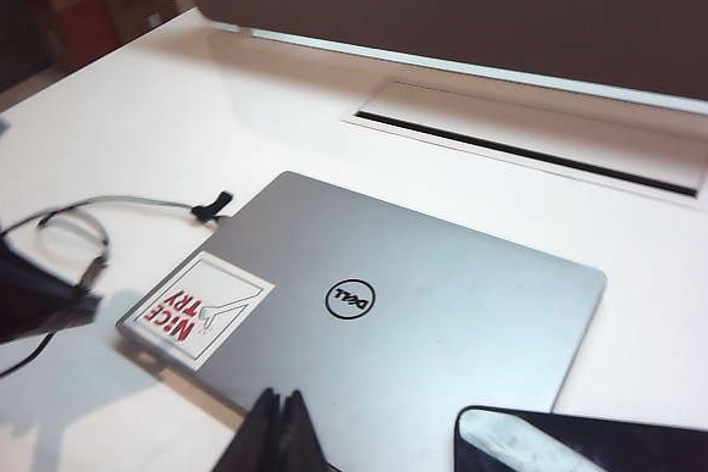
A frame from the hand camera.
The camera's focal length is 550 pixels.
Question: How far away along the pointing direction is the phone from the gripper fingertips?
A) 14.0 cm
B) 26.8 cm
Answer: A)

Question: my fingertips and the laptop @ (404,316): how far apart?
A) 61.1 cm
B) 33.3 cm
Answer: B)

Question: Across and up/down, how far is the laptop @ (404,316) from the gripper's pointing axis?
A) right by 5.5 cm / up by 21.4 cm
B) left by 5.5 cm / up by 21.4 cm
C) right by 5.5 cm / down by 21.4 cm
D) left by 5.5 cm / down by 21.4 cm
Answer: C)

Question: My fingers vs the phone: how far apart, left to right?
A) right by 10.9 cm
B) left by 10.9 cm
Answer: A)

